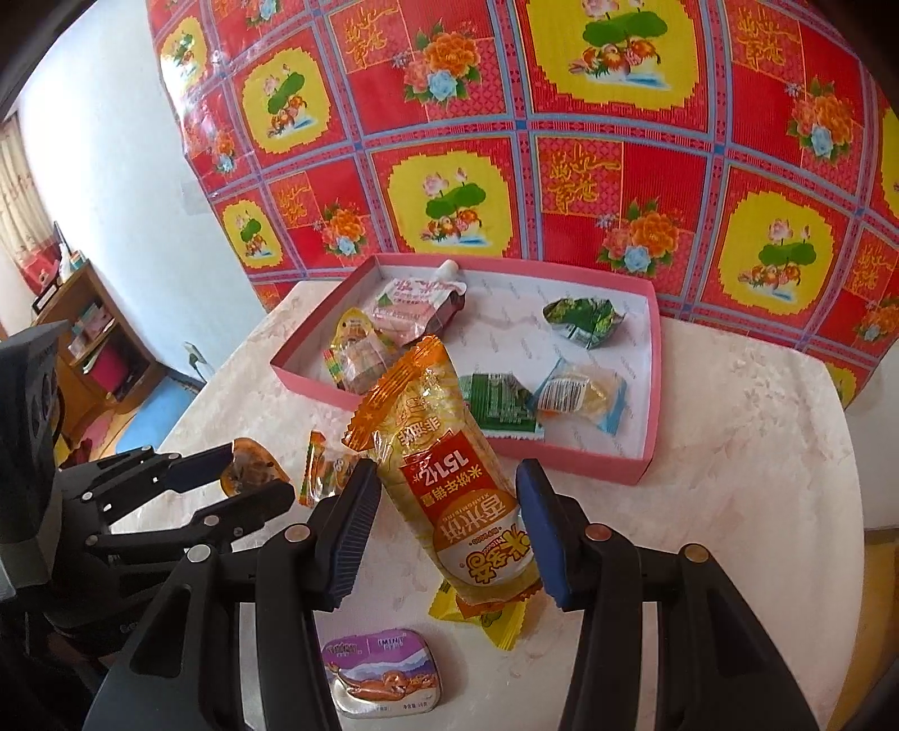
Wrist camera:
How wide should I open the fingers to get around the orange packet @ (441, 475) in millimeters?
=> ~38 millimetres
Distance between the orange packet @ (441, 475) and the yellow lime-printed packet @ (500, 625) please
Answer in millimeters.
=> ~87 millimetres
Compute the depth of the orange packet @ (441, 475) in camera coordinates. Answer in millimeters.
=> ~108 millimetres
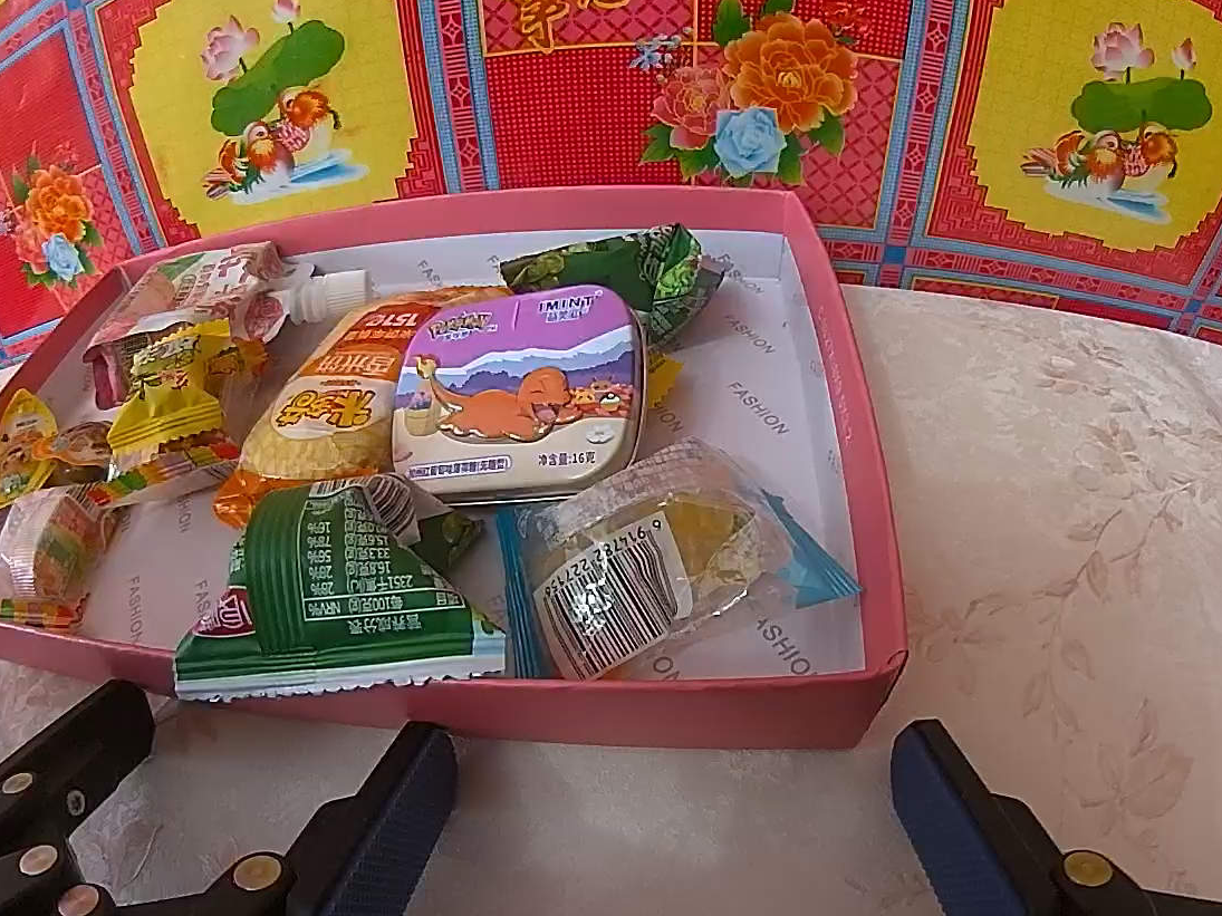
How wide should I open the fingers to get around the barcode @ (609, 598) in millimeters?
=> ~27 millimetres
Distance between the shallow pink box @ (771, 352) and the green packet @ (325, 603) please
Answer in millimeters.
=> ~140 millimetres
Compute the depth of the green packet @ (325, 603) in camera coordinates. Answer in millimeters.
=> ~91 millimetres
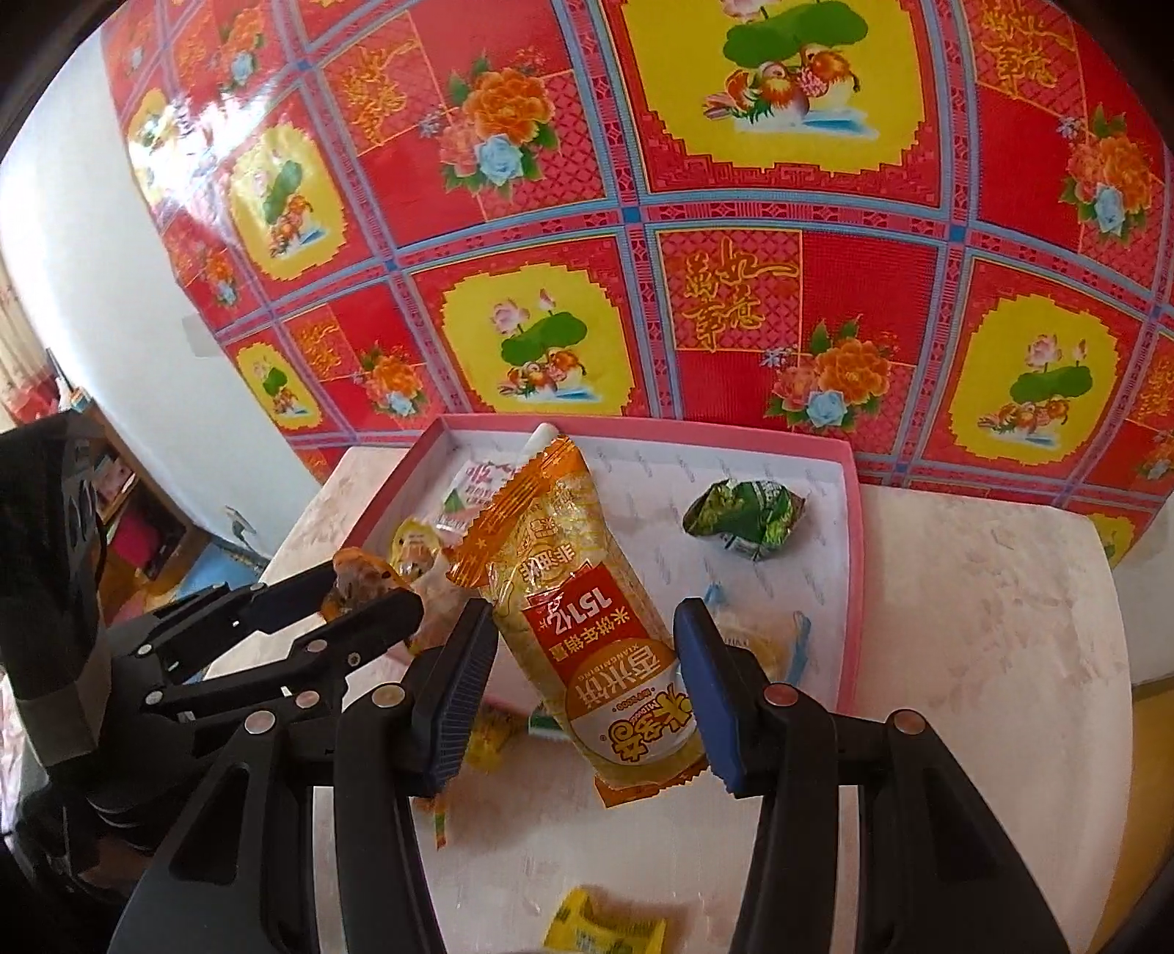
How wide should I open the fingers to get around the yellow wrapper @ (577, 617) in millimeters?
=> ~38 millimetres
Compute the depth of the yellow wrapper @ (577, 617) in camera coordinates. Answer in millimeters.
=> ~109 millimetres
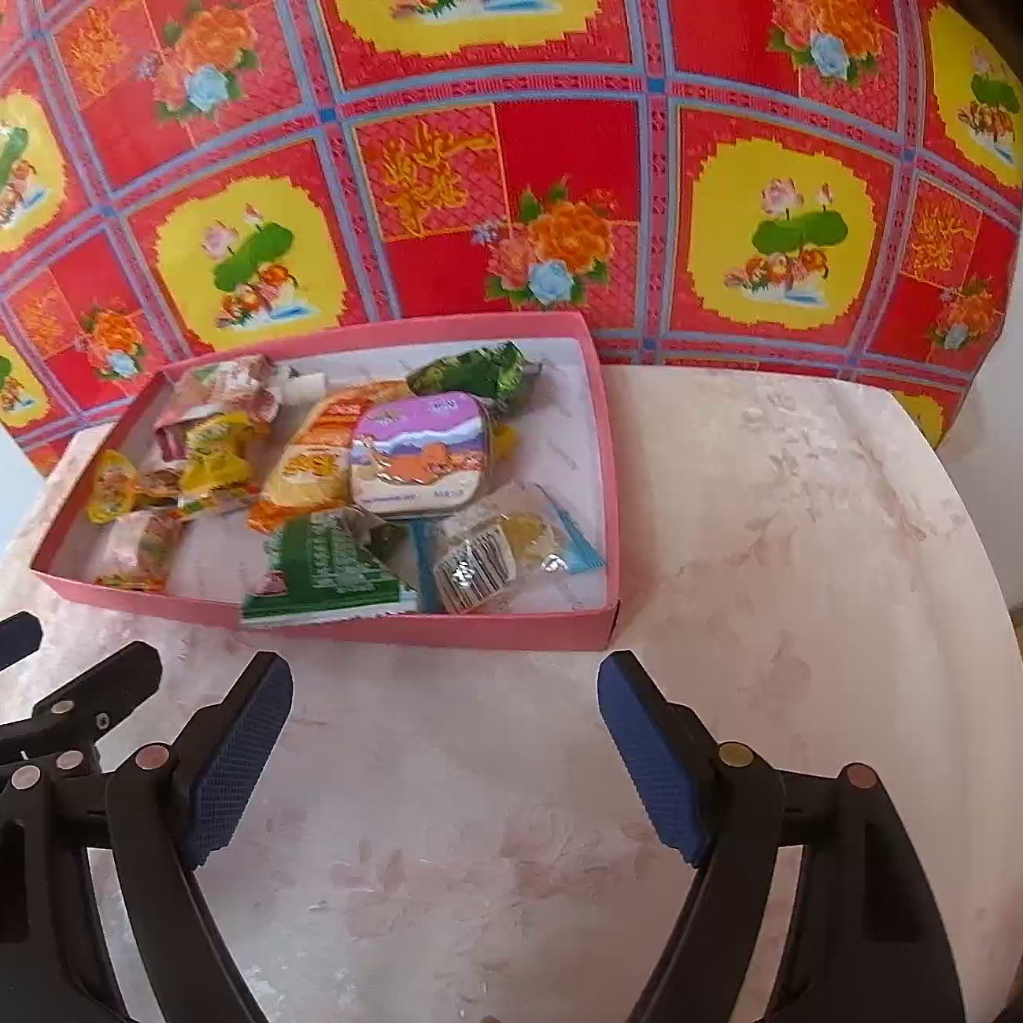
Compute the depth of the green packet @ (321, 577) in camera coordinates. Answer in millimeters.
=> ~140 millimetres
